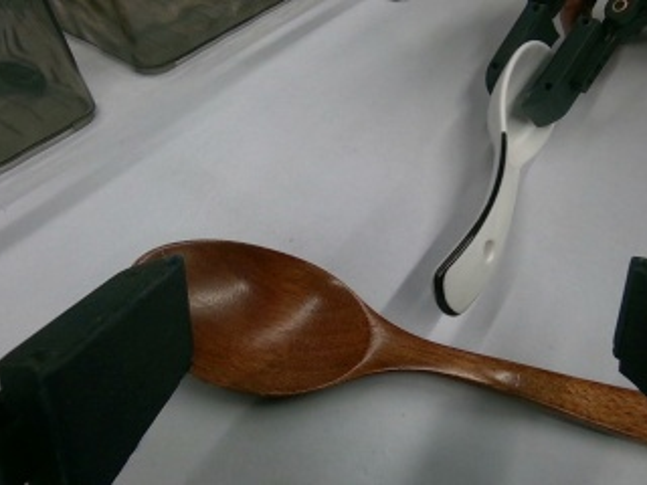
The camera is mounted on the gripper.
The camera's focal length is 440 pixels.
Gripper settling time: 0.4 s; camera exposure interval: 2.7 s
> What's the depth of the spot at pixel (421, 211) in this frame, in inches? Round it.
6 inches
> Checking: how far is the spot at pixel (152, 277) from my camera right now, in inches? Round it.
3 inches
> Which one is more distant from the lens: the spot at pixel (528, 152) or the spot at pixel (635, 41)?
the spot at pixel (635, 41)
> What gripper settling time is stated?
The stated gripper settling time is 0.4 s.
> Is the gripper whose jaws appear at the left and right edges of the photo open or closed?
The gripper is open.
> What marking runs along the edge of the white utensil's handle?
A black stripe runs along the edge of the handle.
> Estimate depth: the wooden spoon at pixel (280, 324). Report lengths in inches. Round it.
5 inches
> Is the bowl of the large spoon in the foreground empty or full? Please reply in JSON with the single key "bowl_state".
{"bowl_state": "empty"}
